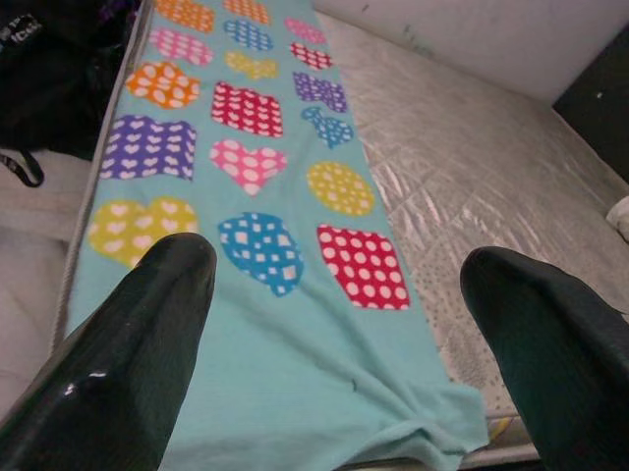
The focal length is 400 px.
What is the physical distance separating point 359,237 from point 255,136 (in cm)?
26.4

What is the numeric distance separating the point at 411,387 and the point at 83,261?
1.334 ft

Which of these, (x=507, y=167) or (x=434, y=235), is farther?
(x=507, y=167)

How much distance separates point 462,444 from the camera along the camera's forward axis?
1.597 ft

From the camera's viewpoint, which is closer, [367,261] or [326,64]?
[367,261]

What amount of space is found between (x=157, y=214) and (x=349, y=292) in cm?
27.7

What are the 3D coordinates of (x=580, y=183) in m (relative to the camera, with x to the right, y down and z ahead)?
(0.876, -0.181, 1.373)

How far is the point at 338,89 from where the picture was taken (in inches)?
39.93

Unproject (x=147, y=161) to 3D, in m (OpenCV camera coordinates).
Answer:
(-0.245, -0.106, 0.563)

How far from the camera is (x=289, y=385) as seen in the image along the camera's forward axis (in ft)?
1.45

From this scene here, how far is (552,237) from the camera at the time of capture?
0.99m

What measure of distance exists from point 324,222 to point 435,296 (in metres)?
0.22

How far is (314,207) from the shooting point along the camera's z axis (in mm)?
663

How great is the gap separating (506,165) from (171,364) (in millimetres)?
1265

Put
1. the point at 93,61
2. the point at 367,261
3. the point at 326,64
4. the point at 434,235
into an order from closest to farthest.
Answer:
the point at 367,261, the point at 434,235, the point at 93,61, the point at 326,64

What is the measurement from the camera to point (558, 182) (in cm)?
128.2

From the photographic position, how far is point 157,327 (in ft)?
0.22

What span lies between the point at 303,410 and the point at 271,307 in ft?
0.41

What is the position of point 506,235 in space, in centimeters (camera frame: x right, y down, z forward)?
(40.6, -0.2, 89.0)

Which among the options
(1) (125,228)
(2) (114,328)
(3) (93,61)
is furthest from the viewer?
(3) (93,61)

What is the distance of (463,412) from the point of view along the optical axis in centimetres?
50.7

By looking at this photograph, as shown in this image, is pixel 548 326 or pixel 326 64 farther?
pixel 326 64

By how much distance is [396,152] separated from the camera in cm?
93.1
